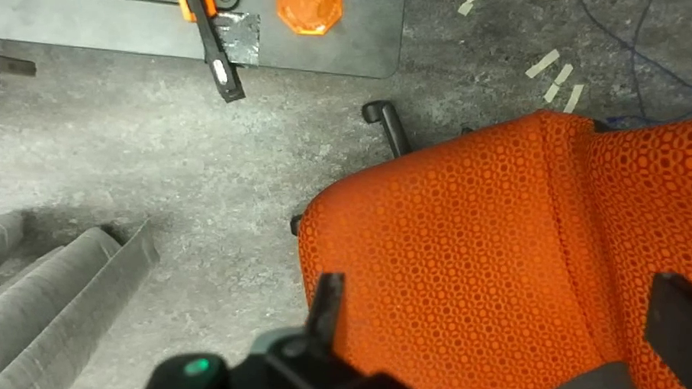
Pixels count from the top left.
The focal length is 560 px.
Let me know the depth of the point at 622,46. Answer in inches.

56.0 inches

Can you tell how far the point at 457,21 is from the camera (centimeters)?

135.3 centimeters

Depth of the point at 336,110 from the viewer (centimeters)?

134.3 centimeters

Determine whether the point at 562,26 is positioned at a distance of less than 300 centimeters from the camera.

Yes

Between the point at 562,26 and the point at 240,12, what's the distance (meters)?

1.113 meters

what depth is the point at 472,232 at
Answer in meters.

0.866 meters

